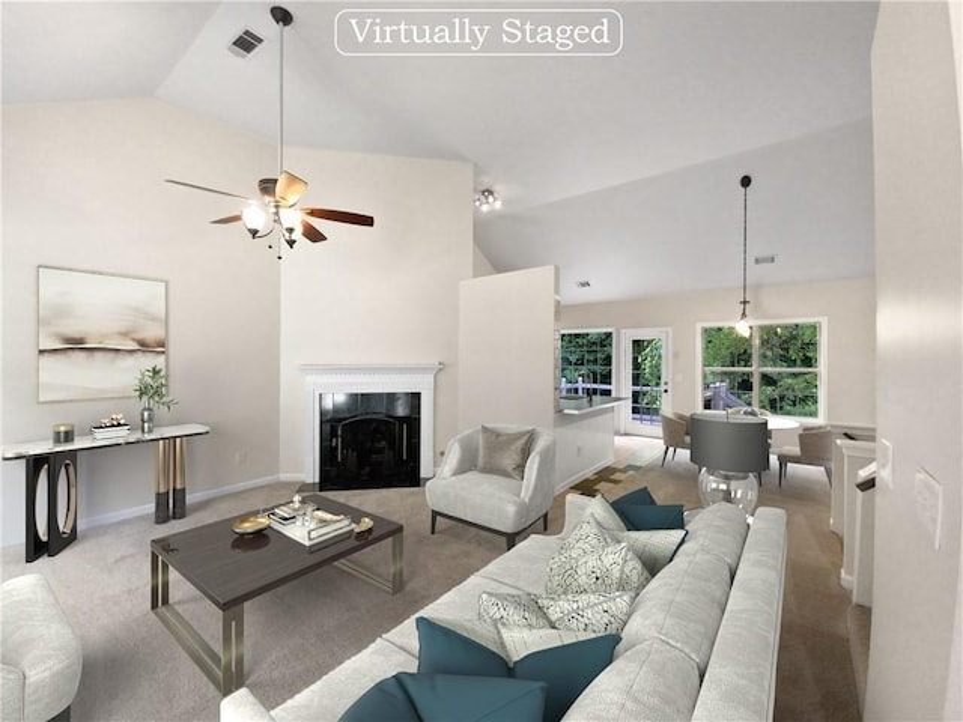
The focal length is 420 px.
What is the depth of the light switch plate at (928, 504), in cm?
83.6
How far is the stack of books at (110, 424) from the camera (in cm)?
331.6
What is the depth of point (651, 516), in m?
1.805
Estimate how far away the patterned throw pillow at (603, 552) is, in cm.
143.6
